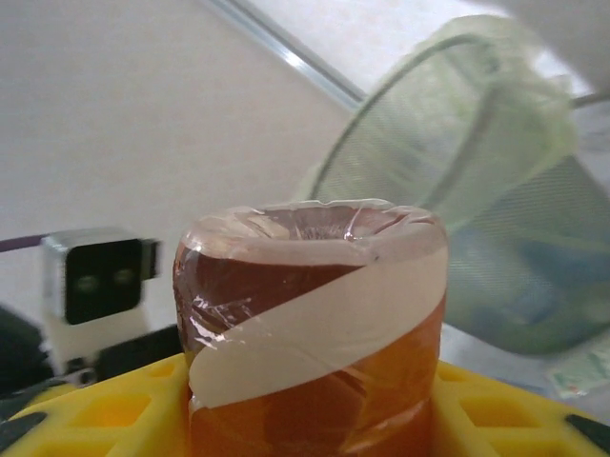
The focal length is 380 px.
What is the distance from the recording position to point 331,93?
851 mm

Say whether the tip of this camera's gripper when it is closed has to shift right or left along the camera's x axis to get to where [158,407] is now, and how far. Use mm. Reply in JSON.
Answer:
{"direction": "left", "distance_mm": 26}

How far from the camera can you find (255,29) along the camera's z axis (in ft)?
2.510

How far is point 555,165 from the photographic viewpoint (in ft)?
0.957

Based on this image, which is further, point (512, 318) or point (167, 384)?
point (512, 318)

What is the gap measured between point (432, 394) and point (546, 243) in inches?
11.62

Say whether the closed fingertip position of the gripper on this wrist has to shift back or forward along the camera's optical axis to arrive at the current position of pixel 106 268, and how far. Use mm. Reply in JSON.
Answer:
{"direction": "forward", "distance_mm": 93}

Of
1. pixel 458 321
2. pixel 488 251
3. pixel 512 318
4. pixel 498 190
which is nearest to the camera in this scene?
pixel 498 190

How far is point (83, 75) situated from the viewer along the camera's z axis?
659 mm

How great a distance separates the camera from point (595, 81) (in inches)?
20.57

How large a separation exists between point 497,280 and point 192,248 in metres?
0.308

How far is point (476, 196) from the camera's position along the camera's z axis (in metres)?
0.259

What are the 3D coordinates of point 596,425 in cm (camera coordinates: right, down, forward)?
(4.7, 3.1, 6.0)

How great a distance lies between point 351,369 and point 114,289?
0.169 metres

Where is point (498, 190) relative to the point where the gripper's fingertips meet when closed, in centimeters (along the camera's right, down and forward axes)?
(13.7, -6.5, 17.1)

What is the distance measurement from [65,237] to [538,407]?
19.9 cm

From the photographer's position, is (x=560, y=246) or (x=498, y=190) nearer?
(x=498, y=190)

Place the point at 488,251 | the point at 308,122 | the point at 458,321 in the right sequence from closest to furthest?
the point at 488,251, the point at 458,321, the point at 308,122

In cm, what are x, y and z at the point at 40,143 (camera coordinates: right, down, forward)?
(-45.3, -15.2, 63.7)

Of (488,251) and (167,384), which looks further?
(488,251)

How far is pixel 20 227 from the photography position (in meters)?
0.631

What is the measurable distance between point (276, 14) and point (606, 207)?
64.9cm

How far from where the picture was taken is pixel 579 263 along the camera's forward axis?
328mm

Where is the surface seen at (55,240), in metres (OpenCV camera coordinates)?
(-0.119, 0.004, 0.178)

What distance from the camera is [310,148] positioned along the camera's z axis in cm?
84.4

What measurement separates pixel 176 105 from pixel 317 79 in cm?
31.1

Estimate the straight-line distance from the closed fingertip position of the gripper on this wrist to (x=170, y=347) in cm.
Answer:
14.5
